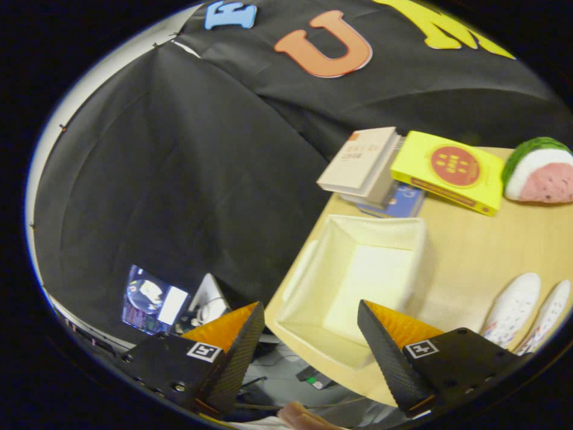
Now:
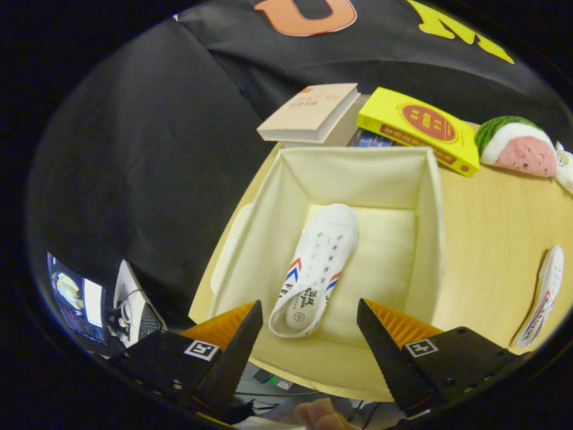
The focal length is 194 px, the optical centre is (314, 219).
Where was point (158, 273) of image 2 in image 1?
[238, 285]
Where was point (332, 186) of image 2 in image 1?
[367, 236]
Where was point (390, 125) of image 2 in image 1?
[417, 178]
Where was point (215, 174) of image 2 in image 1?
[291, 207]
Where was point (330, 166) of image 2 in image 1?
[361, 225]
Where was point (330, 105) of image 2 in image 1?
[371, 159]
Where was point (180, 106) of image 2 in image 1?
[251, 152]
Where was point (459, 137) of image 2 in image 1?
[483, 176]
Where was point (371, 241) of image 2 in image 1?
[395, 274]
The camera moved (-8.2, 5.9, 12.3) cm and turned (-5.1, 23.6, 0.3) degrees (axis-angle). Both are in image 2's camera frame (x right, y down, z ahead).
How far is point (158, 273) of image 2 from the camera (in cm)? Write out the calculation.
In image 1: (238, 285)
Lens distortion: too large to triangulate
Estimated depth ≈ 55.7 cm
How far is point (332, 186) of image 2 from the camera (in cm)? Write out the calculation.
In image 1: (367, 236)
Lens distortion: too large to triangulate
Estimated depth ≈ 27.9 cm
